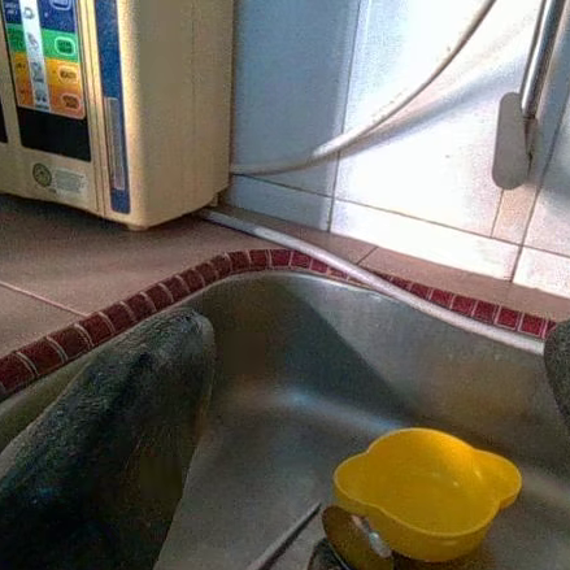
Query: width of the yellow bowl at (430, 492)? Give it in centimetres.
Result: 10.7 centimetres
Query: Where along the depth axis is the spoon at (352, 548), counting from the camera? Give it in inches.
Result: 14.9 inches
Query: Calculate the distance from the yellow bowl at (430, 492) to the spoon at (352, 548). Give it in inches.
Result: 2.8 inches
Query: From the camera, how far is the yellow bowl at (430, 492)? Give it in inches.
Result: 15.7 inches
